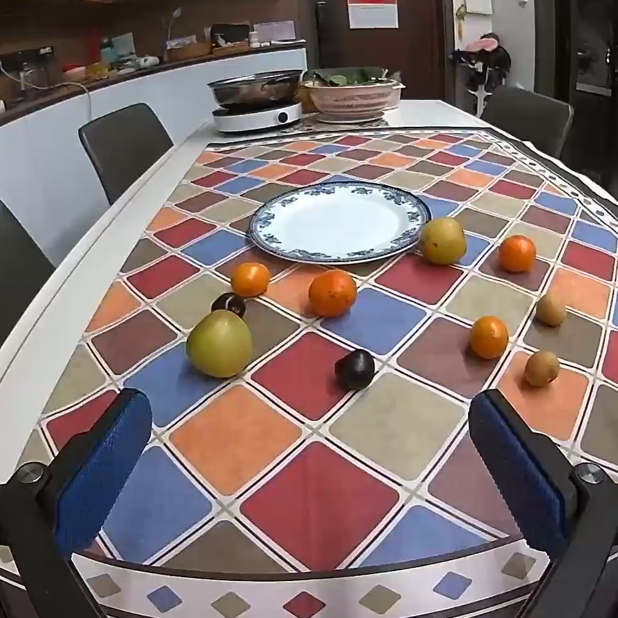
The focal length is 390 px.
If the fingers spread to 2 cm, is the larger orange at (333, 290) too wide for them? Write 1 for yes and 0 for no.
1
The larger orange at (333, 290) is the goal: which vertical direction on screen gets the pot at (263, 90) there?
down
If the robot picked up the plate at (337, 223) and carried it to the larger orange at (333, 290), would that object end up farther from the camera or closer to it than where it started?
closer
